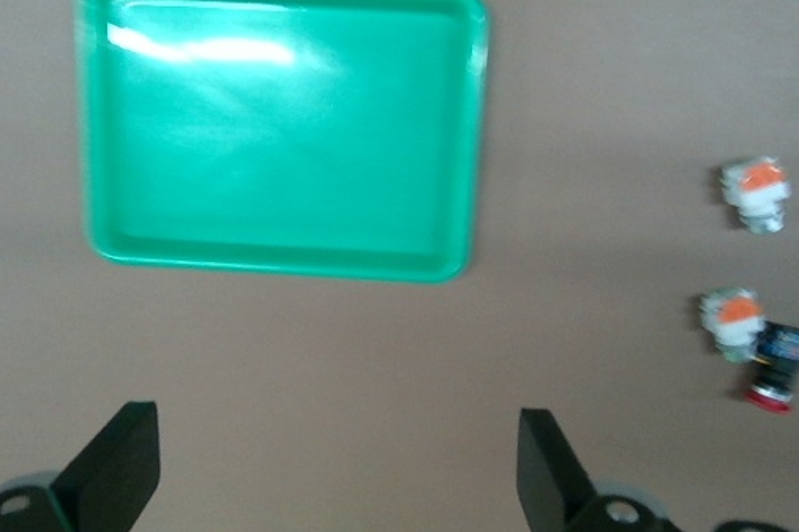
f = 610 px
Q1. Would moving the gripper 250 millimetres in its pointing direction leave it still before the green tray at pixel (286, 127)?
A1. Yes

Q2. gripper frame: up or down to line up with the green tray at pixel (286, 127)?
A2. Move the gripper up.

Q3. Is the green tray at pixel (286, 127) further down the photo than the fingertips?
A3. No.

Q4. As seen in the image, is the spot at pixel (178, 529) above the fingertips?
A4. No.

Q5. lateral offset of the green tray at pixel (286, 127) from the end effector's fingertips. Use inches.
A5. Approximately 2.8 inches to the left.

